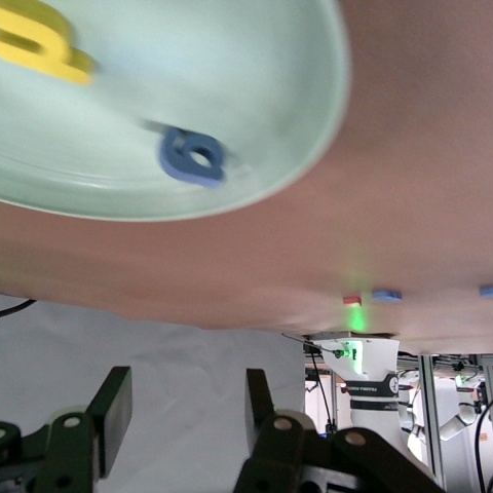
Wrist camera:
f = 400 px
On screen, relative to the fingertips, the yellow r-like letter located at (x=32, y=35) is higher.
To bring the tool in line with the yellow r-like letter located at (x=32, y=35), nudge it left.
